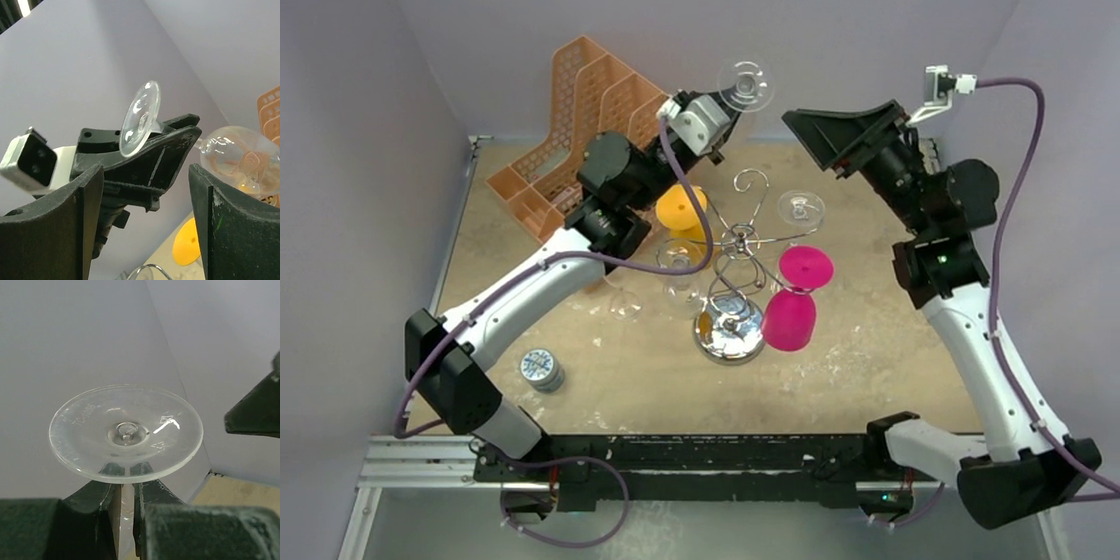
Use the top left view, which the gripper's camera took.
What's the distance to the point at <130, 230> from the camera position? Answer in a sentence.
Answer: That's 88.3 centimeters.
distance camera the point at <48, 59>
Tell me briefly.
Answer: About 77.8 centimeters.
How far apart are the point at <210, 215> and the point at <185, 118> in real space, point to point? Tell me briefly.
Answer: Roughly 12.4 centimeters.
In this picture, how far from the camera is the point at <185, 118>? Tell me briefly.
Answer: About 20.9 centimeters.
depth of the point at <235, 264>
Answer in a sentence.
Answer: The depth is 7.2 centimeters.
How far is the point at <81, 221> from where the picture was taken? Tell me briefly.
Answer: About 9.9 centimeters.
